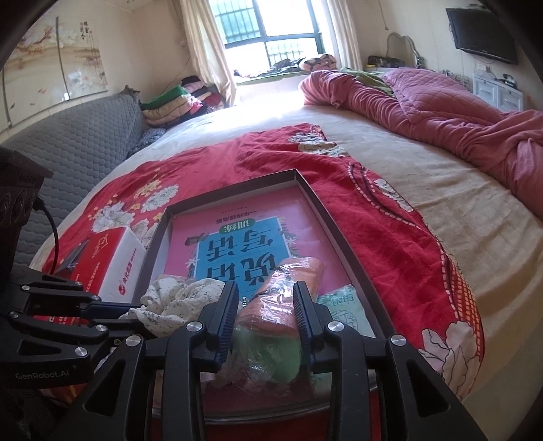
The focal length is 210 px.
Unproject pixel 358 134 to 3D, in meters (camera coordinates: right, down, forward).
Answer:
(0.255, -0.276, 0.503)

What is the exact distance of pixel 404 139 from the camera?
1.421 ft

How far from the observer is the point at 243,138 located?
595 millimetres

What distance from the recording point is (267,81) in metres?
2.30

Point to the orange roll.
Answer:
[292,275]

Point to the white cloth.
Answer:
(183,299)

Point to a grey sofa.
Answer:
(74, 142)

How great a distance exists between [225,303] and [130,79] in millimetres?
2743

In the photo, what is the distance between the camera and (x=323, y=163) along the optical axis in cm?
34.5

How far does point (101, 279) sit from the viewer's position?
5.95 inches

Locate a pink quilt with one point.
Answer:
(441, 102)

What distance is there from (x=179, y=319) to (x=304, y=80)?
1.18 meters

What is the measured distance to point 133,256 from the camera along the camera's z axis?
21.0 centimetres

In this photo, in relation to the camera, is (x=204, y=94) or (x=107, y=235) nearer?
(x=107, y=235)

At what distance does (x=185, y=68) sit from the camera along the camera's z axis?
1942 millimetres

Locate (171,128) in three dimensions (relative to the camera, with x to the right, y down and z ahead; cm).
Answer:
(-85.1, -92.5, 156.2)

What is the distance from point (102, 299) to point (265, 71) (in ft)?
11.43

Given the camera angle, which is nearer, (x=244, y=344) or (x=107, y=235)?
(x=244, y=344)

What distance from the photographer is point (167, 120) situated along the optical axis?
62.36 inches

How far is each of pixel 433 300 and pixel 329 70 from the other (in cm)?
318.7

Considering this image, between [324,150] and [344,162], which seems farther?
[324,150]
